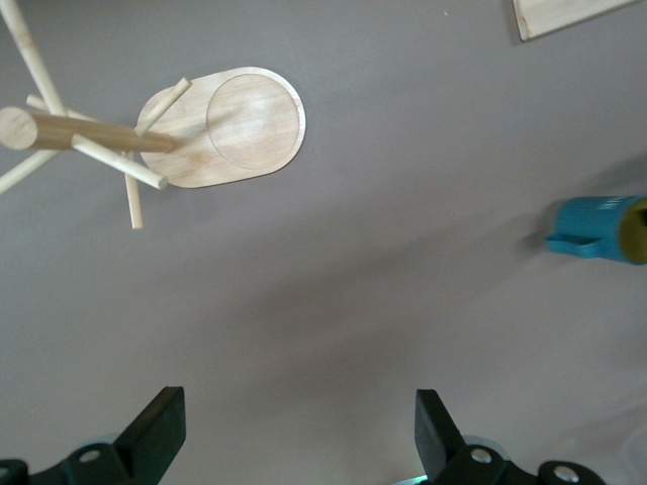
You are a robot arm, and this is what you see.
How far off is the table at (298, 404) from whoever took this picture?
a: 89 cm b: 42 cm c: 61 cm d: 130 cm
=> c
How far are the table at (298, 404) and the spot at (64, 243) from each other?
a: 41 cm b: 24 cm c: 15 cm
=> a
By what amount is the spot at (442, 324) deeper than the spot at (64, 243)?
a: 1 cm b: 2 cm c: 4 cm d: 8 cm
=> d
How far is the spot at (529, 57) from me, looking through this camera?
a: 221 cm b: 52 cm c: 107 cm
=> b
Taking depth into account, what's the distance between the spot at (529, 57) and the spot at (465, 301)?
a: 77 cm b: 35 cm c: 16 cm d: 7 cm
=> b
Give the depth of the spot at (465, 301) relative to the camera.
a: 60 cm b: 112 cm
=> a
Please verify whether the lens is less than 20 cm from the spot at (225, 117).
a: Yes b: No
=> b
